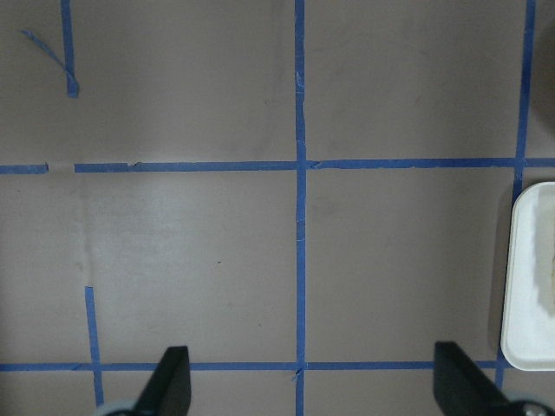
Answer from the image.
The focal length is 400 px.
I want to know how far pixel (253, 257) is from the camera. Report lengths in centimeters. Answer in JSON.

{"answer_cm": 46.1}

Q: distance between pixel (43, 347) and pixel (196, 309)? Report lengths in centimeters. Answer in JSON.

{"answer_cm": 19.3}

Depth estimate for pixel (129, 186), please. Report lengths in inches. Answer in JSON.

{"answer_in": 17.6}

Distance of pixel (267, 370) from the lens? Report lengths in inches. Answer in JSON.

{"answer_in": 19.1}

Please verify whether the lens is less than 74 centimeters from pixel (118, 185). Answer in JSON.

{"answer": true}

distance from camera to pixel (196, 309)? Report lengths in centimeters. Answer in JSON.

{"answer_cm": 47.2}

